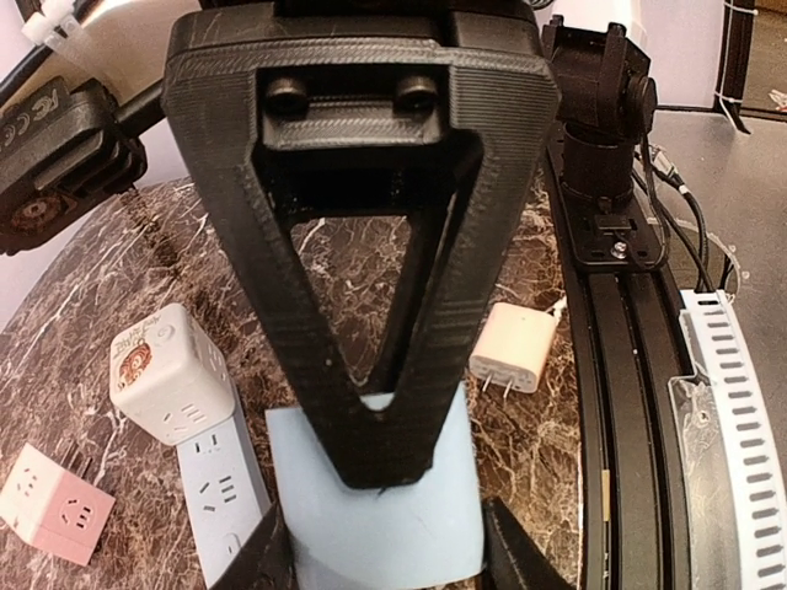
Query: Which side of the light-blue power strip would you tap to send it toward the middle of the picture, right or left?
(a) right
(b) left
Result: b
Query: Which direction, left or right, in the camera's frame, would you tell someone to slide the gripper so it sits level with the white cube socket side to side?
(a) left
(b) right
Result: a
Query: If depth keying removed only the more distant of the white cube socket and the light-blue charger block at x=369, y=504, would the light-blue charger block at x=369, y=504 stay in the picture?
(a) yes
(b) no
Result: a
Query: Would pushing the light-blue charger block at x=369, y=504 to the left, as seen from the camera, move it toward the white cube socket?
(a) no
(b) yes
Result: b
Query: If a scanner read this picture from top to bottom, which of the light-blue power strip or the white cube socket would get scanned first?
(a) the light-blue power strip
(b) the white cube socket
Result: b
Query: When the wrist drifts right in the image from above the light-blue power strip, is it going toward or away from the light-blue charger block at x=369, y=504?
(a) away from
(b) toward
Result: b
